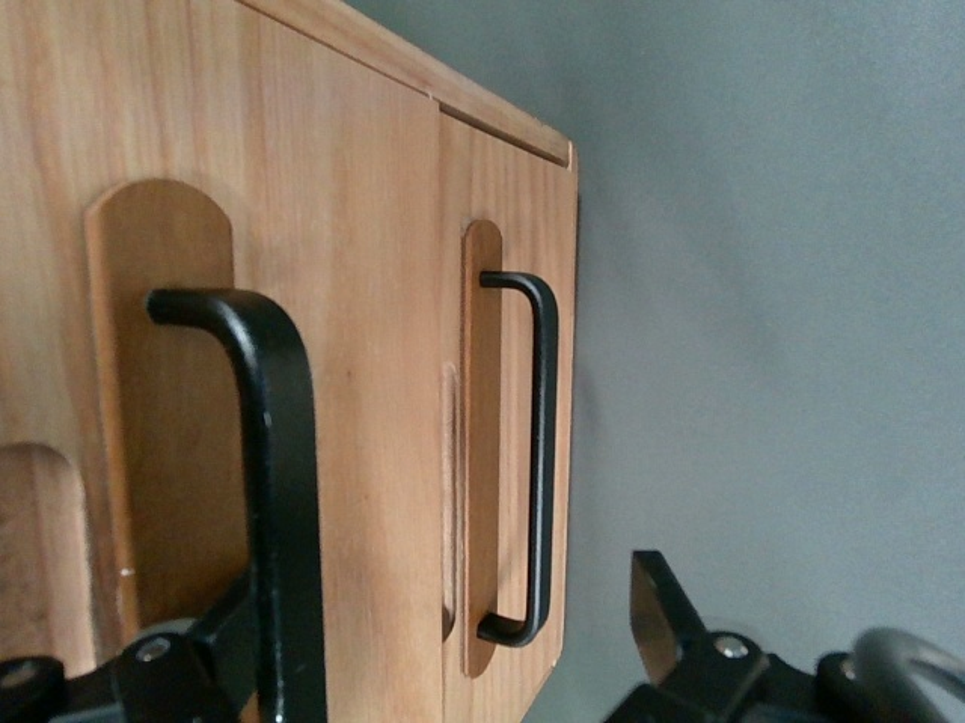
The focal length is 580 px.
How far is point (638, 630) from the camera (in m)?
0.127
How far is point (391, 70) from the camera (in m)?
0.187
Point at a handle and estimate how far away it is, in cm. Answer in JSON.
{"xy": [252, 327], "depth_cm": 10.3}
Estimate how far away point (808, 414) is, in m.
0.311
